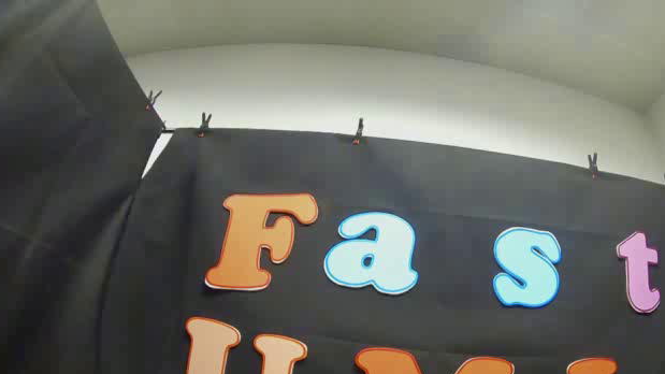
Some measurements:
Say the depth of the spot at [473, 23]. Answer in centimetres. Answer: 194 centimetres
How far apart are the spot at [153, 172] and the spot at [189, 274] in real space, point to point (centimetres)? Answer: 46 centimetres
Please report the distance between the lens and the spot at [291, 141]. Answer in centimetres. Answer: 113 centimetres
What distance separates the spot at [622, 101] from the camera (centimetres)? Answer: 198 centimetres
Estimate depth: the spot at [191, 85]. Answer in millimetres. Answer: 2104 millimetres
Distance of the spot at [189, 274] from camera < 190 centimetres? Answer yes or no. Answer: Yes
